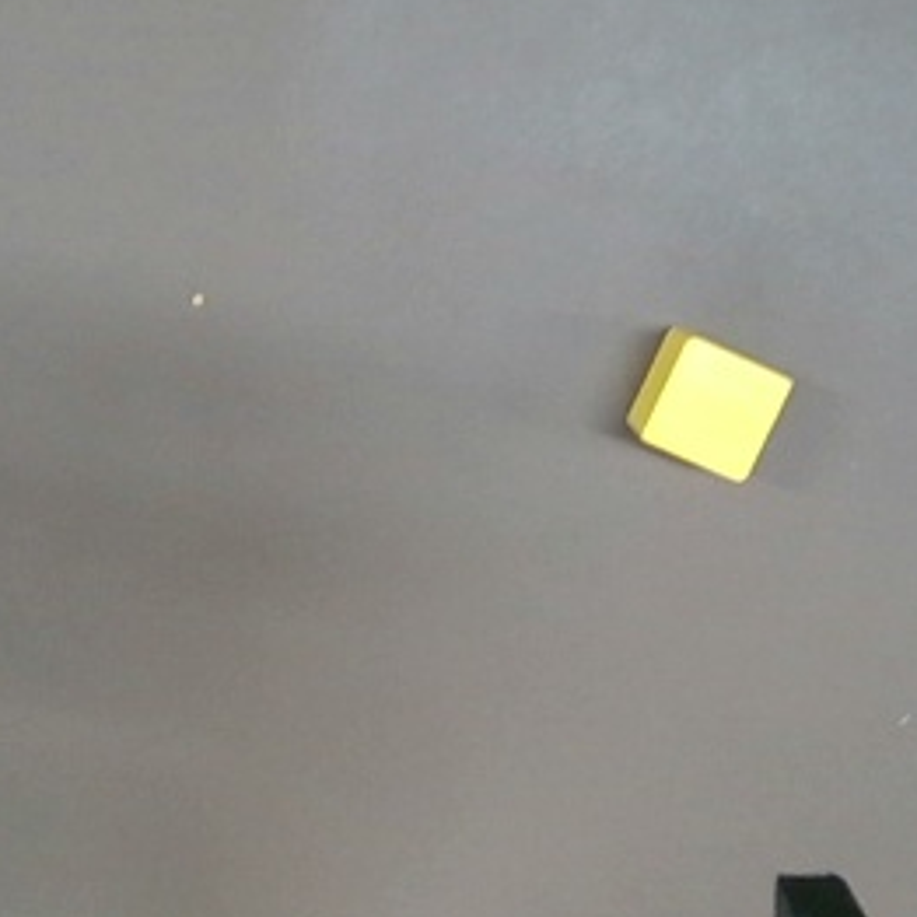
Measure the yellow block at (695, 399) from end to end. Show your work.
Actual size ≈ 5.8 cm
Edges: (648, 378), (769, 433)
Size in pixels = sqrt((769 - 648)^2 + (433 - 378)^2) = 133 px
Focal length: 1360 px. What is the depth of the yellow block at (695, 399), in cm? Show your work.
Distance = focal length * actual size / size in pixels = 1360 * 5.8 / 133 = 59.3 cm
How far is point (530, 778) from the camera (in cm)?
65.7
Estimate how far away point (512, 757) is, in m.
0.656
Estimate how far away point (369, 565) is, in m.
0.639
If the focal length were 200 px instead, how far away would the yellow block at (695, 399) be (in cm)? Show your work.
Distance = focal length * actual size / size in pixels = 200 * 5.8 / 133 = 8.7 cm
